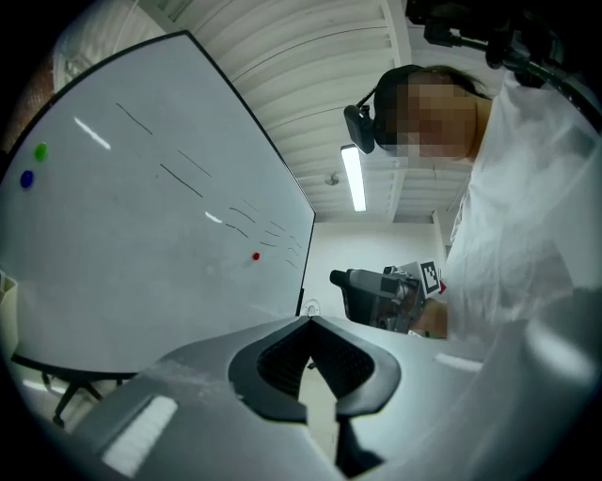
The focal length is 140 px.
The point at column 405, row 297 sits 17 centimetres from the camera.
